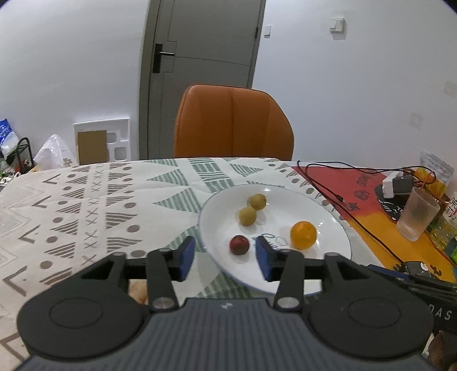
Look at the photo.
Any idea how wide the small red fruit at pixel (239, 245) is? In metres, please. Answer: 0.026 metres.
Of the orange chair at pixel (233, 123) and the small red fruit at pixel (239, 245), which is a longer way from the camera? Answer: The orange chair.
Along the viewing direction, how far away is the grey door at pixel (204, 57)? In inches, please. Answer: 53.2 inches.
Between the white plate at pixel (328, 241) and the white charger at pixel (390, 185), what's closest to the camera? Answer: The white plate.
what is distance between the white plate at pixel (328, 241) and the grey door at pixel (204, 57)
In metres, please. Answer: 1.546 metres.
